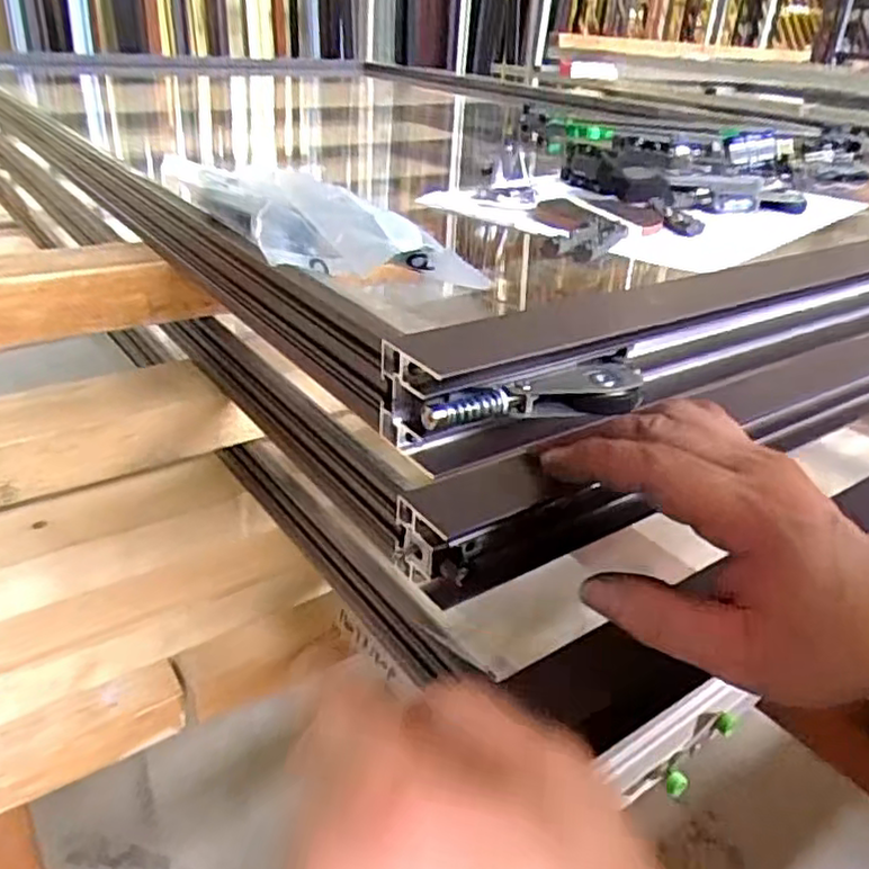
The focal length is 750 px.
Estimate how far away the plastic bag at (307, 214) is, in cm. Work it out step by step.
Endpoints: (164, 158), (490, 285)
True size ≈ 16.4 cm
Apparent size = √((490 − 164)² + (285 − 158)²) = 350 px
Depth = focal length × true size / apparent size = 750 × 16.4 / 350 = 35.1 cm
